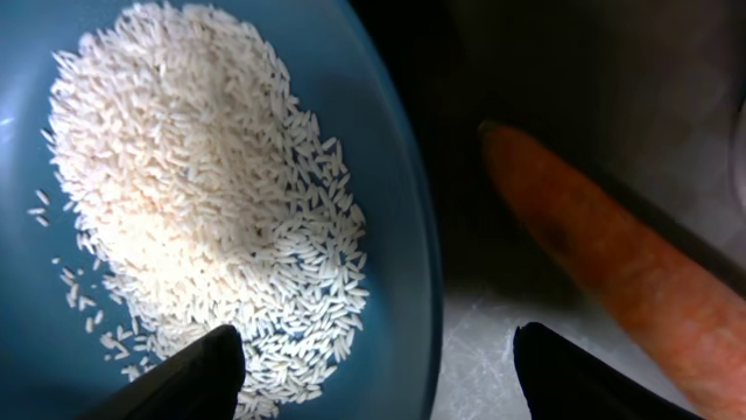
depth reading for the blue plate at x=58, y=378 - 155mm
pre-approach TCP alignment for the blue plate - 131mm to the left / 58mm down
